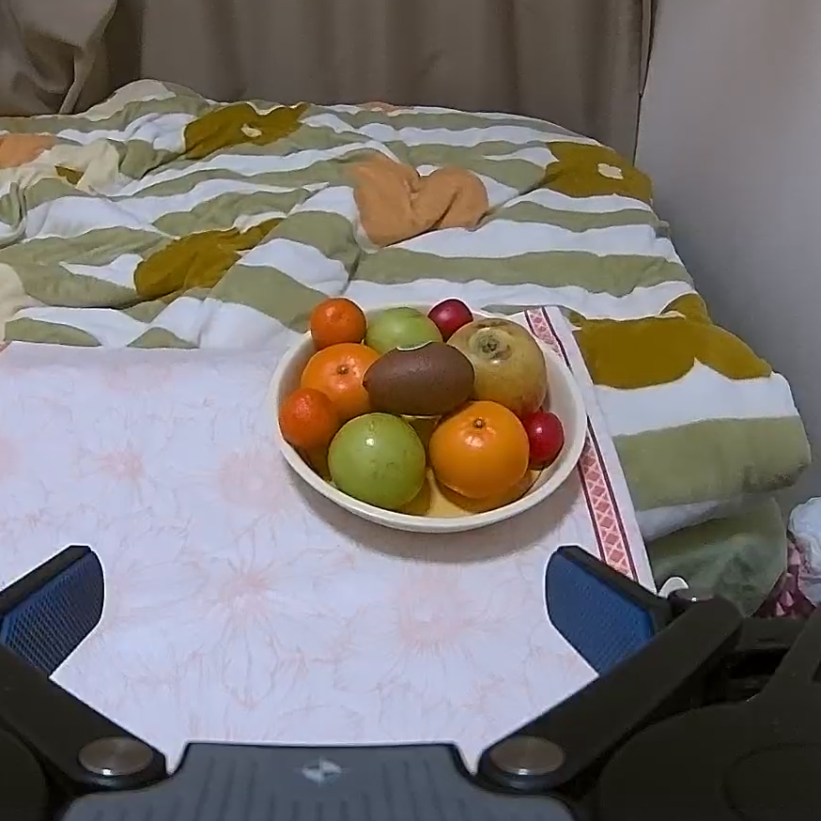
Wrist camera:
For horizontal centring in the image, the small red fruit near column 546, row 434 has to move to the left.
The translation of the small red fruit near column 546, row 434 that puts it where the brown kiwi near column 431, row 379 is, in camera coordinates, is 7 cm left, 3 cm up and 2 cm back.
